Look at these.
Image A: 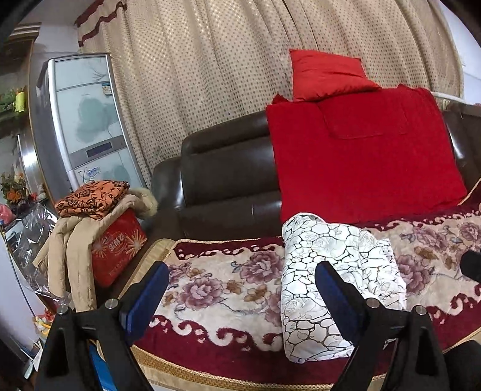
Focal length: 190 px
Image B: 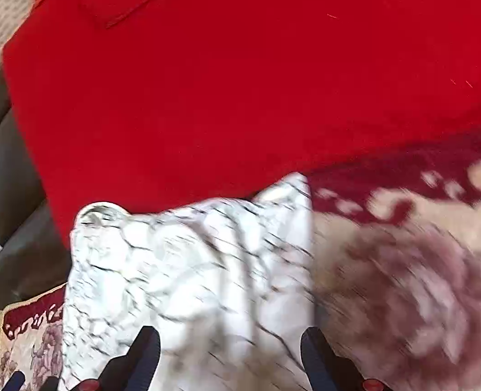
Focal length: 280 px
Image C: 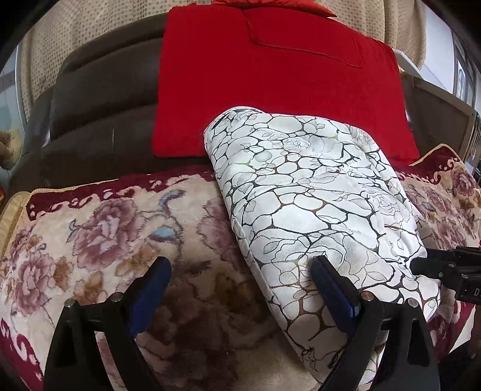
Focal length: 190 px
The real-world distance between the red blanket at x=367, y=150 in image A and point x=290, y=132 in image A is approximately 31 cm.
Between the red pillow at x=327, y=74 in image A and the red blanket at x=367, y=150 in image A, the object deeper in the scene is the red pillow.
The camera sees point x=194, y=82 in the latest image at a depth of 35 cm.
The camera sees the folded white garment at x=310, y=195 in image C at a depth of 15 cm.
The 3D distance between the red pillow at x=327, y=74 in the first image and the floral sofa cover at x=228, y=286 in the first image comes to 94 cm.
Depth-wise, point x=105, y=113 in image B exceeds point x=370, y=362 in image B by 23 cm.
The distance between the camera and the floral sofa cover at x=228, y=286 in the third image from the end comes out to 49 cm.
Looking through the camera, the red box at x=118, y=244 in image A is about 59 cm away.
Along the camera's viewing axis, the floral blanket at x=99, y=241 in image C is 18 cm out.
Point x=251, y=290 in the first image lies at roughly 44 cm from the camera.
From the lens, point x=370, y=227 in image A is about 51 cm away.
